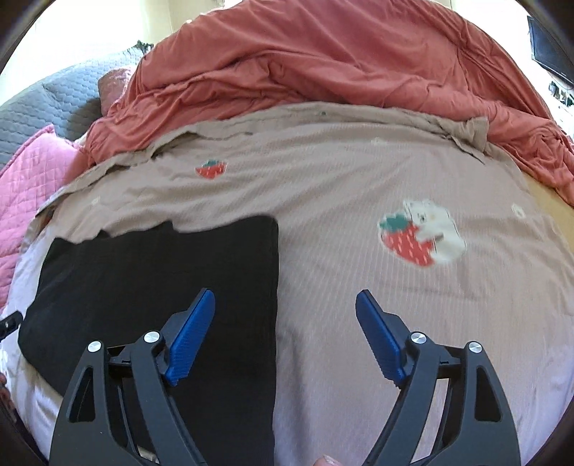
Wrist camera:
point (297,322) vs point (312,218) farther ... Point (312,218).
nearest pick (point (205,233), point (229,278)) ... Point (229,278).
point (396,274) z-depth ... 17 cm.
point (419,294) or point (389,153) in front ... Point (419,294).
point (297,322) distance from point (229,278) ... 7 cm.
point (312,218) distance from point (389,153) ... 19 cm.
